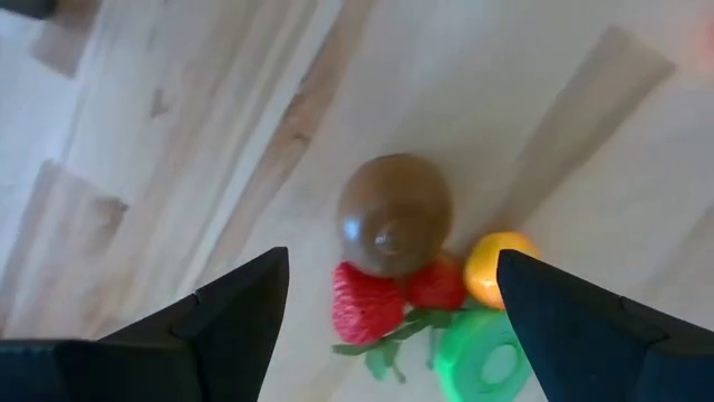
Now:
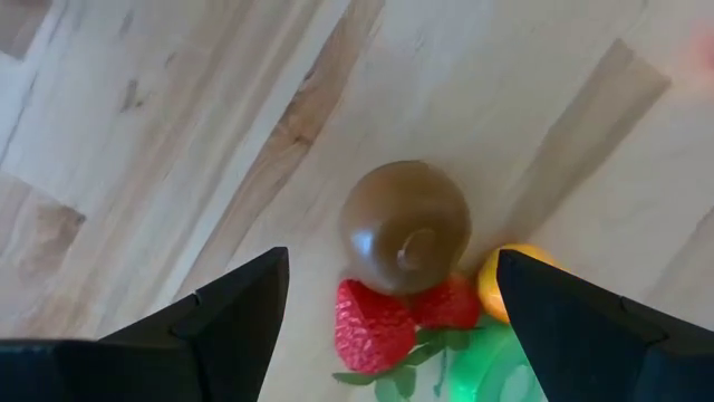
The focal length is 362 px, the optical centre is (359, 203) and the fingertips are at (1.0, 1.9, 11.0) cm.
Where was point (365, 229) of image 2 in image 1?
[353, 219]
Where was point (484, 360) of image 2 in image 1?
[464, 336]
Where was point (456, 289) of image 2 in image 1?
[443, 274]
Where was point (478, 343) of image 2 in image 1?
[460, 322]
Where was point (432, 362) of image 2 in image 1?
[419, 338]
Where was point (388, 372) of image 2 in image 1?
[377, 345]
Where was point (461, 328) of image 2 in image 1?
[446, 309]
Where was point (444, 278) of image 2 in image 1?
[429, 263]
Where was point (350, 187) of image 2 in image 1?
[346, 178]
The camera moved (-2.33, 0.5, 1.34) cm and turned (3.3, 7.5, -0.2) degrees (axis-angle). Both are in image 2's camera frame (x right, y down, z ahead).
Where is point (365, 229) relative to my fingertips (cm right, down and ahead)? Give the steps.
Same point in image 1: (353, 219)
Lens distortion: small
With the camera's turn undone = (353, 219) rotated by (-3.3, -7.5, 0.2) degrees = (305, 240)
Parallax in x = 305 − 365 = -60 px
Pixels from centre = 305 − 359 = -54 px
Depth = (focal length × move right − pixels from centre × move ahead) / parallax = (362 × (-2.33) − (-54) × 1.34) / (-60) = (-843.46 − (-72.36)) / (-60) = -771.1 / (-60) = 12.9 cm
Right of the camera = (x − centre x) × depth / focal length = (365 − 359) × 12.9 / 362 = 0.2 cm
Down from the camera = (y − centre y) × depth / focal length = (229 − 203) × 12.9 / 362 = 0.9 cm
From the fingertips = (right, down, depth) − fingertips = (0.2, 0.9, 12.9) − (1.0, 1.9, 11.0) = (-0.8, -1.0, 1.9) cm
Would closing now pinch that exact spot? no
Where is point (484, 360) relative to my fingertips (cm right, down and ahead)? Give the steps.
Same point in image 1: (464, 336)
Lens distortion: small
With the camera's turn undone = (464, 336) rotated by (-3.3, -7.5, 0.2) degrees = (416, 356)
Parallax in x = 416 − 484 = -68 px
Pixels from centre = 416 − 359 = 57 px
Depth = (focal length × move right − pixels from centre × move ahead) / parallax = (362 × (-2.33) − 57 × 1.34) / (-68) = (-843.46 − 76.38) / (-68) = -919.84 / (-68) = 13.5 cm
Right of the camera = (x − centre x) × depth / focal length = (484 − 359) × 13.5 / 362 = 4.7 cm
Down from the camera = (y − centre y) × depth / focal length = (360 − 203) × 13.5 / 362 = 5.9 cm
From the fingertips = (right, down, depth) − fingertips = (4.7, 5.9, 13.5) − (1.0, 1.9, 11.0) = (3.7, 4.0, 2.5) cm
Would closing now pinch that exact spot? no
